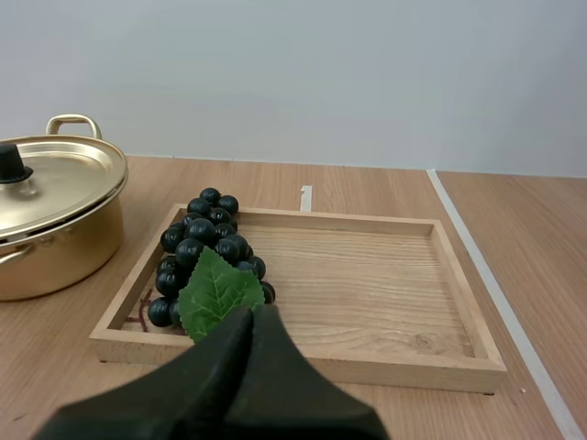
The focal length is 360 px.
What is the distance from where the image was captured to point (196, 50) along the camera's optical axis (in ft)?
1.338

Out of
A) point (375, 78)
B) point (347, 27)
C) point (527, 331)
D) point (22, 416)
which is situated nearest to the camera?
point (22, 416)

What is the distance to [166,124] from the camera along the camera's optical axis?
0.464m

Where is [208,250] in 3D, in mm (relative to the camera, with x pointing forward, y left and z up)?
(225, 55, -17)

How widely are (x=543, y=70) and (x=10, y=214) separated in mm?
532

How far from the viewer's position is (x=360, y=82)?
41.8 cm

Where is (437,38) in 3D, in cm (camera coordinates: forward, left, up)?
(38.5, -15.4, 20.3)

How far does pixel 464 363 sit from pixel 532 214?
0.853 ft

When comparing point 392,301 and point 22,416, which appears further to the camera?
point 392,301

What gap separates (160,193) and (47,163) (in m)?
0.123

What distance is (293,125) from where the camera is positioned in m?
0.454

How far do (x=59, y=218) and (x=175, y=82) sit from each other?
0.820 ft

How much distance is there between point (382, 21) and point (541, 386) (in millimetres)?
363

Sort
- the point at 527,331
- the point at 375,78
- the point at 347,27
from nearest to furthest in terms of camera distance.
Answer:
the point at 527,331, the point at 347,27, the point at 375,78

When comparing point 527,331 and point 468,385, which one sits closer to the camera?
point 468,385

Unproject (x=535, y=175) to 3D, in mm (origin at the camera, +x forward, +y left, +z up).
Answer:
(473, -321, 65)

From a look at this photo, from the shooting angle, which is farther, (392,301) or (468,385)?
(392,301)

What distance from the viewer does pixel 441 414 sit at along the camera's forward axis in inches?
8.47

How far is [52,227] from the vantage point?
24.7 centimetres

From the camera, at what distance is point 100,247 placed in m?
0.297

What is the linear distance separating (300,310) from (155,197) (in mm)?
237

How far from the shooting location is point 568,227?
378mm

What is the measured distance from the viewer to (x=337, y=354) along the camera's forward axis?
0.221 m
